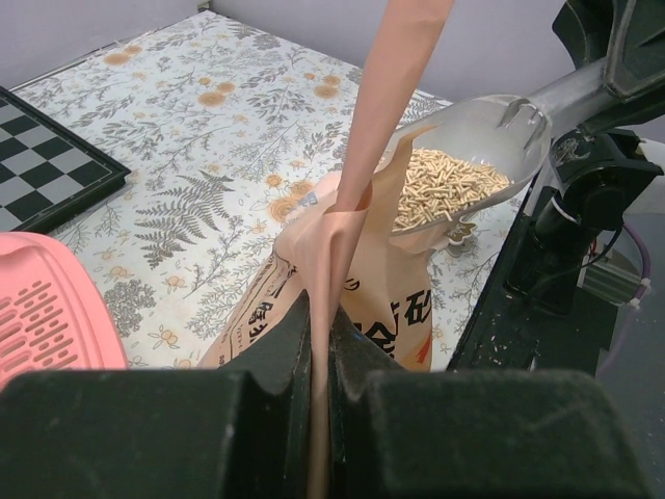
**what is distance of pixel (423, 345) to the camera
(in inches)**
9.5

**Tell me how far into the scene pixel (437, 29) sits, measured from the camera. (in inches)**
3.4

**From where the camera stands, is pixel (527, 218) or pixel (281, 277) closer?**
pixel (281, 277)

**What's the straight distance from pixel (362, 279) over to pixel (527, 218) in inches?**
17.4

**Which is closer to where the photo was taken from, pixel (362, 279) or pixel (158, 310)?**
pixel (362, 279)

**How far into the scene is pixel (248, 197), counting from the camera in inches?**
19.4

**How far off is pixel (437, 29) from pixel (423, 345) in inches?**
7.4

